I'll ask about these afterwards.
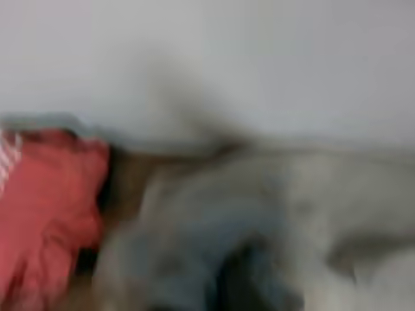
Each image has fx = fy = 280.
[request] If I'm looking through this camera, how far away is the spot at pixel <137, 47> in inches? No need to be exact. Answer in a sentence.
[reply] The z-distance from the camera to the spot at pixel <137, 47> is 15 inches.
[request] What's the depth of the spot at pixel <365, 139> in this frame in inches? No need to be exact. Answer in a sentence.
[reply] Measured from the camera, the spot at pixel <365, 139> is 21 inches away.
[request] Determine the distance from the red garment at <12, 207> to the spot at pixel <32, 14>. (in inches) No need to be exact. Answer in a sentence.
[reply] The direct distance between the red garment at <12, 207> and the spot at pixel <32, 14> works out to 10 inches.
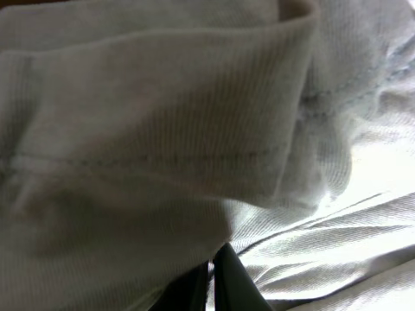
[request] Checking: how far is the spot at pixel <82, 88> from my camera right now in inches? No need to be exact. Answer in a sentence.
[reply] From where the picture was taken, the spot at pixel <82, 88> is about 3 inches away.
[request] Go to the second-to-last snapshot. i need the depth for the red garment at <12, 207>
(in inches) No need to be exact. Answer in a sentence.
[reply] The camera sees the red garment at <12, 207> at a depth of 14 inches.
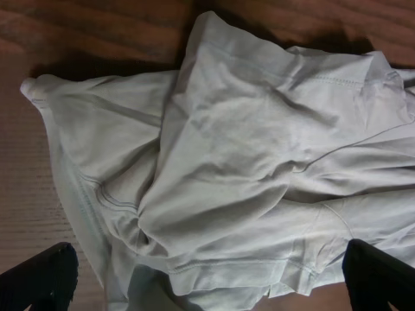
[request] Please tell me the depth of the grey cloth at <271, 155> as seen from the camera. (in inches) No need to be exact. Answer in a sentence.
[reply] From the viewpoint of this photo, the grey cloth at <271, 155> is 8 inches away.
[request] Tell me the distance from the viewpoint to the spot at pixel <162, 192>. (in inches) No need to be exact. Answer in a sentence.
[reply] The spot at pixel <162, 192> sits 7 inches from the camera.
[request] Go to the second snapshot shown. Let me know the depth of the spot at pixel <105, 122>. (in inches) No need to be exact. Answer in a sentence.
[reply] Along the camera's viewing axis, the spot at pixel <105, 122> is 3 inches out.
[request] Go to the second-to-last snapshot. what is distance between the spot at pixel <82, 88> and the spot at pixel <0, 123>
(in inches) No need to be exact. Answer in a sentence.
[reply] Measured point to point, the spot at pixel <82, 88> and the spot at pixel <0, 123> are 1 inch apart.
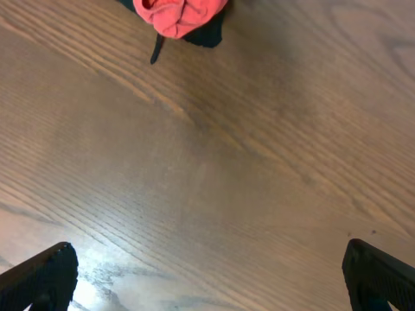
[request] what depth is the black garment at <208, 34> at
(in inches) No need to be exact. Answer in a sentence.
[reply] The black garment at <208, 34> lies at roughly 15 inches from the camera.
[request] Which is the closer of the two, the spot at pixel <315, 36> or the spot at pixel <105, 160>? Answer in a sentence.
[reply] Of the spot at pixel <105, 160> and the spot at pixel <315, 36>, the one nearer the lens is the spot at pixel <105, 160>.
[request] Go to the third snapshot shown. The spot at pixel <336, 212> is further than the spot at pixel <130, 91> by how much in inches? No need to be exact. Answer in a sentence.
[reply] The extra depth of the spot at pixel <336, 212> over the spot at pixel <130, 91> is 2 inches.
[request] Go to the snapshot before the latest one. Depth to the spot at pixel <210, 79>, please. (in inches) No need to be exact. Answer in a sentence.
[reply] The spot at pixel <210, 79> appears at a camera distance of 7 inches.
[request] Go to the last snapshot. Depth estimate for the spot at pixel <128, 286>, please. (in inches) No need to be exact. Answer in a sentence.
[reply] Seen from the camera, the spot at pixel <128, 286> lies at a depth of 13 inches.
